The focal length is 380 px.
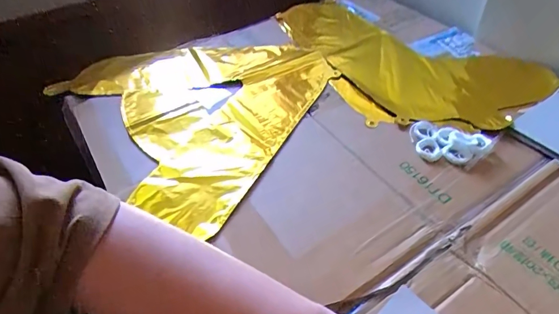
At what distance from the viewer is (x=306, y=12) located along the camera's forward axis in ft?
2.378

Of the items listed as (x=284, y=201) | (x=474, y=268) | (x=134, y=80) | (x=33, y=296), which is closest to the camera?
(x=33, y=296)

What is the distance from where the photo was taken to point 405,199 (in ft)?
1.267

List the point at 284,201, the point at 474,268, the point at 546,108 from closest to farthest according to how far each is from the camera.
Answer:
the point at 474,268 → the point at 284,201 → the point at 546,108

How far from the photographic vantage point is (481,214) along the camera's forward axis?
0.372m

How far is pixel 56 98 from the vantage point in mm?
562

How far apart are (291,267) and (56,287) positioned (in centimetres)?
18.8

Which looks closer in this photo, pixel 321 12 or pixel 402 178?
pixel 402 178

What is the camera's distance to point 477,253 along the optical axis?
0.344 m

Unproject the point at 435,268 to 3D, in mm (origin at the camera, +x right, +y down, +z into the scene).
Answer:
(137, 98, 334)

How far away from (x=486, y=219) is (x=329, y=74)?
280 millimetres

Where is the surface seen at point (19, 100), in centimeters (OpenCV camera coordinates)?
(-33.2, -7.3, 48.6)

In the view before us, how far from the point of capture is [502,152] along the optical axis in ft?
1.401

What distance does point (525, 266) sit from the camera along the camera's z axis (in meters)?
0.332

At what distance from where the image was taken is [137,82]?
56.2cm

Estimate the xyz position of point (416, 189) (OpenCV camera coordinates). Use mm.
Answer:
(142, 34, 396)

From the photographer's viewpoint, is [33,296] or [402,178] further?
[402,178]

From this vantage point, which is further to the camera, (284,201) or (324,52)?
(324,52)

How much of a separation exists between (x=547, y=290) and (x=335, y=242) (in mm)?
178

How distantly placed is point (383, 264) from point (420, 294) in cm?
3.8

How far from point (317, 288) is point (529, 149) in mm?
295

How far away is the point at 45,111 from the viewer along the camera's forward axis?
0.504m

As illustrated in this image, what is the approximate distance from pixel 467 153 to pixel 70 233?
0.389 meters
